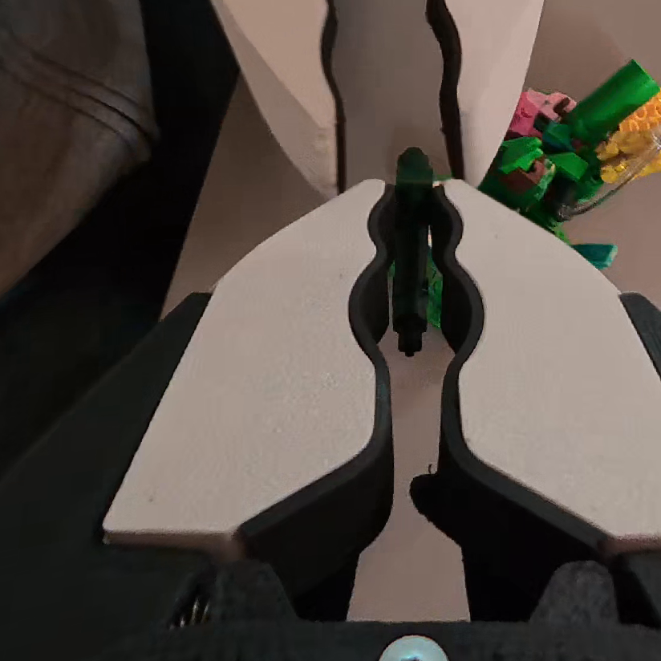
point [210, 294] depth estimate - 0.099 m
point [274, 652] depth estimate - 0.057 m
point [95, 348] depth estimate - 0.351 m
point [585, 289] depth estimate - 0.091 m
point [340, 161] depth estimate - 0.143 m
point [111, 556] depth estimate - 0.070 m
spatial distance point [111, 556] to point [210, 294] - 0.039 m
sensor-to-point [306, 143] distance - 0.141 m
